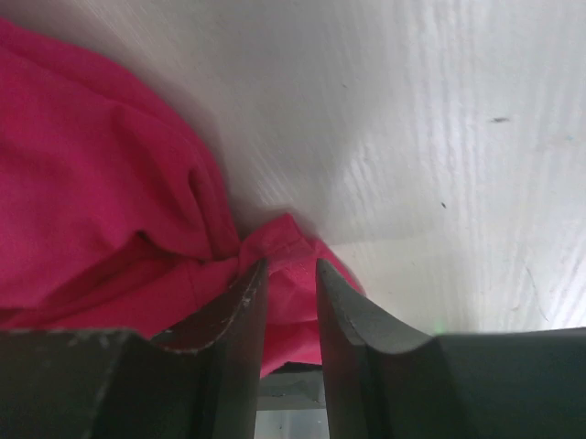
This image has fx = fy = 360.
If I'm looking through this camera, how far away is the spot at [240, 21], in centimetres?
8.7 cm

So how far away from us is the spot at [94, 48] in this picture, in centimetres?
9.4 cm

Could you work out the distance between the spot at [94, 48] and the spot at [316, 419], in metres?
0.503 m

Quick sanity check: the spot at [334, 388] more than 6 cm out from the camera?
Yes

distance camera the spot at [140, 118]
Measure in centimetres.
9.5 cm

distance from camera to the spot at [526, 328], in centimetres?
22.3 cm

